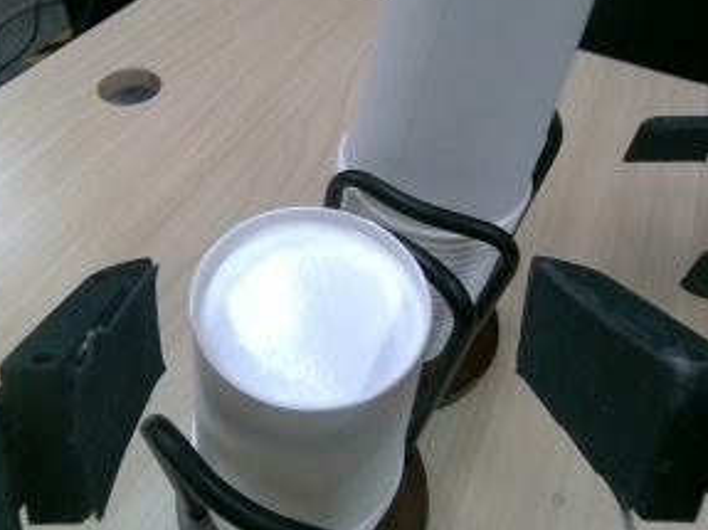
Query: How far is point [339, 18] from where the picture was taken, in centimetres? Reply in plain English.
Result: Relative to the camera, point [339, 18] sits at a depth of 49.2 cm.
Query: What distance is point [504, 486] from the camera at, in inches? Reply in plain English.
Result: Measured from the camera, point [504, 486] is 9.9 in away.
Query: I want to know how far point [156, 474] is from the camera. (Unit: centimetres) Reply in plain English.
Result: The distance from the camera to point [156, 474] is 23.1 cm.
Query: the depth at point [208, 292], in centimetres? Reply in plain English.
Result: From where the picture was taken, point [208, 292] is about 12.4 cm away.
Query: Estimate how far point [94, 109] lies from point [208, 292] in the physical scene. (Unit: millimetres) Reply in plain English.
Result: A string stretched from point [208, 292] to point [94, 109] would measure 319 mm.
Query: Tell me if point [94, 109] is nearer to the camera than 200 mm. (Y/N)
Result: N
